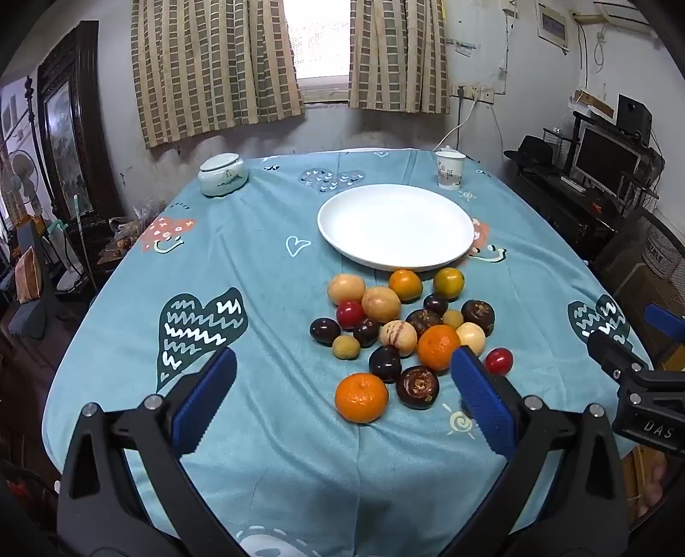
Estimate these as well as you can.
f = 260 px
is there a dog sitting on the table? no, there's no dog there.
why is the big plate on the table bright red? the big plate is actually white, not red.
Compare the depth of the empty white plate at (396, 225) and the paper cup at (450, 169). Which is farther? I'd go with the paper cup.
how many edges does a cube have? a cube has 12 edges.
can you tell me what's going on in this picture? a gripper with dark blue pads is over a table with a blue-green cloth, where a pile of fruit-like items sits near a large plate, with curtains and a computer monitor in the background.
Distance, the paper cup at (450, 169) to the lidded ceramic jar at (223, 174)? Estimated: 53.8 centimeters.
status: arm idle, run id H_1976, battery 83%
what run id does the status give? it's H_1976.
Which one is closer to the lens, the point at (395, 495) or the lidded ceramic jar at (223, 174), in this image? Closer: the point at (395, 495)
